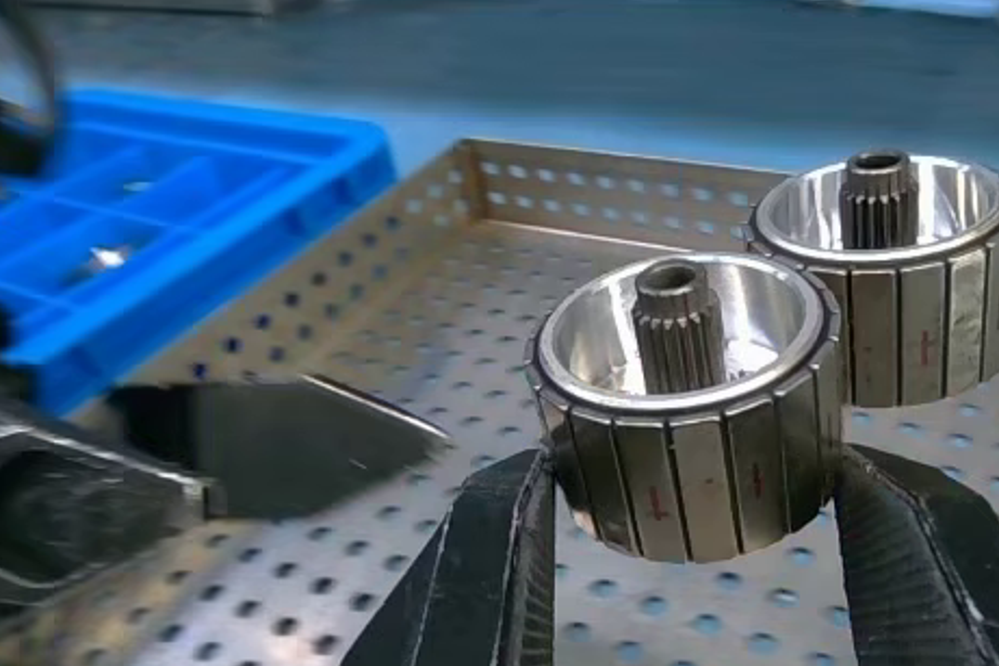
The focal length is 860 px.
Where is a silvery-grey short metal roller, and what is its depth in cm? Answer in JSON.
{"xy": [915, 237], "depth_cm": 10.9}
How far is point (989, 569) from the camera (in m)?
0.069
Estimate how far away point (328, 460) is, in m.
0.147
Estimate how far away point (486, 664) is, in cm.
6.3
